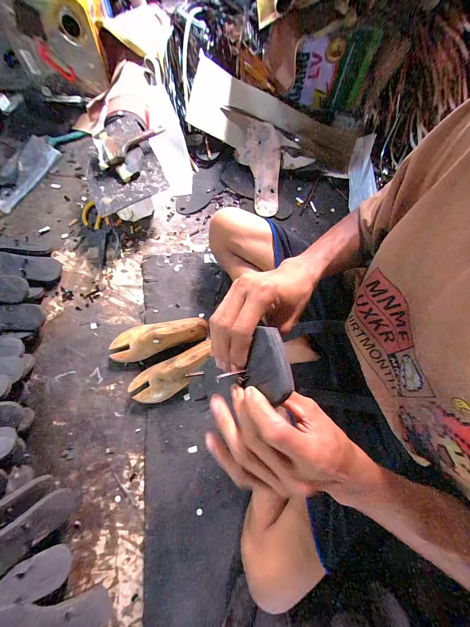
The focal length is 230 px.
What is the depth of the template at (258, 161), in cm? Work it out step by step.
Opposite edges: (264, 123), (258, 215)
Real span ≈ 27.1 cm
Apparent span = √((264 − 258)² + (215 − 123)²) = 92 px
Depth = focal length × real span / apparent span = 230 × 27.1 / 92 = 67.8 cm
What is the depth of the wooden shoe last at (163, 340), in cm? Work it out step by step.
Opposite edges: (109, 356), (207, 322)
Real span ≈ 24.2 cm
Apparent span = √((207 − 109)² + (356 − 322)²) = 104 px
Depth = focal length × real span / apparent span = 230 × 24.2 / 104 = 53.5 cm
